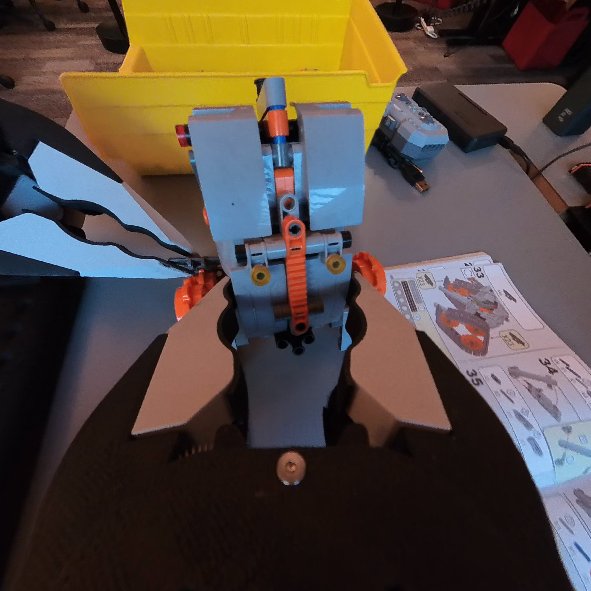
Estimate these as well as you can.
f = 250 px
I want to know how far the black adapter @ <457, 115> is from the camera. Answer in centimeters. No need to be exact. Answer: 33
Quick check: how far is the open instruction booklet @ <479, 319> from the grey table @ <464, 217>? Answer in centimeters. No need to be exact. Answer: 13
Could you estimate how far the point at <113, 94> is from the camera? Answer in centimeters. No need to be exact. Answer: 21
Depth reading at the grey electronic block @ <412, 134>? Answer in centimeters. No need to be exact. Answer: 28
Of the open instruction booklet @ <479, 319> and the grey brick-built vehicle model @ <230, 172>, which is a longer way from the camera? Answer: open instruction booklet
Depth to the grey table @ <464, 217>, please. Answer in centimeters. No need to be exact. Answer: 28
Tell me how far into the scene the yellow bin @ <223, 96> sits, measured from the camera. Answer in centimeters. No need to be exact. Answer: 22
